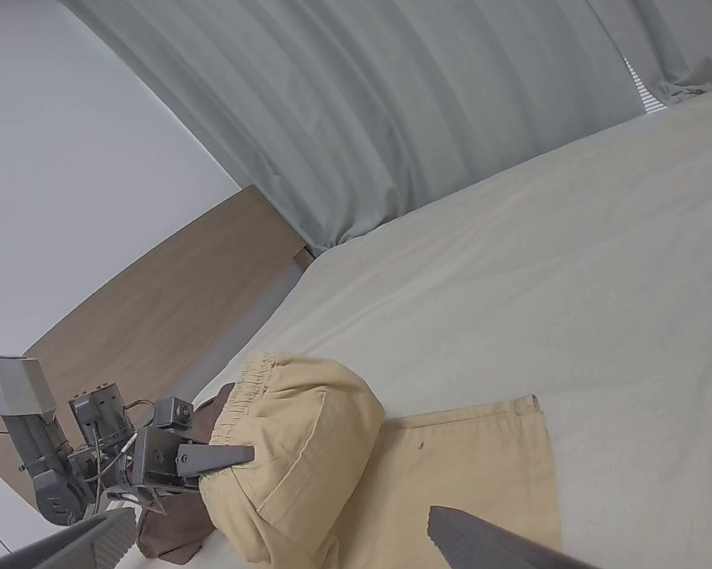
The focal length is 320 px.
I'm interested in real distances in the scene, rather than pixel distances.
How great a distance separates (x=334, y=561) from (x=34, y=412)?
34.3cm

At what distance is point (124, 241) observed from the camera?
99.6 cm

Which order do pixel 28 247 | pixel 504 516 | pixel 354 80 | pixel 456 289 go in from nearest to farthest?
1. pixel 504 516
2. pixel 456 289
3. pixel 28 247
4. pixel 354 80

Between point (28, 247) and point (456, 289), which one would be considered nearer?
point (456, 289)

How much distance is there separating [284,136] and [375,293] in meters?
0.910

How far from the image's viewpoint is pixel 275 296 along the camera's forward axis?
4.487 feet

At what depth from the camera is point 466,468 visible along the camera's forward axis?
0.881 feet

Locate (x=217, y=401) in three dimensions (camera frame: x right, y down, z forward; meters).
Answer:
(-0.289, 0.243, 0.600)

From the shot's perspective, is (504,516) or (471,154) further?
(471,154)

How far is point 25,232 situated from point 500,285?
1350 mm

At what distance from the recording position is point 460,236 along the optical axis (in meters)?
0.791

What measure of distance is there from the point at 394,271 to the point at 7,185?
135.0 cm

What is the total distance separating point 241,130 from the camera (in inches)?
52.80

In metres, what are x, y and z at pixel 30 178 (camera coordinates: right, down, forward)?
(-1.133, -0.470, 0.784)

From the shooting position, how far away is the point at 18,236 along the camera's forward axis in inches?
27.81

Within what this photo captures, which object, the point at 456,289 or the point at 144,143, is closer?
the point at 456,289

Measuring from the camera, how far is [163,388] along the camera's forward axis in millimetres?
854

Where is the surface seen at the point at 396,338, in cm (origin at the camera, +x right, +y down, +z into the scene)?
(7.2, 9.3, 56.5)

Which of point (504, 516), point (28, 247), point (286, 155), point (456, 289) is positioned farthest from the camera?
point (286, 155)

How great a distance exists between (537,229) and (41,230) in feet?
4.626

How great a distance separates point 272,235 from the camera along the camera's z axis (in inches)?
56.64

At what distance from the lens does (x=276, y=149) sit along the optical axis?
1.359 meters

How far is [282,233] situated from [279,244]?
0.066 m
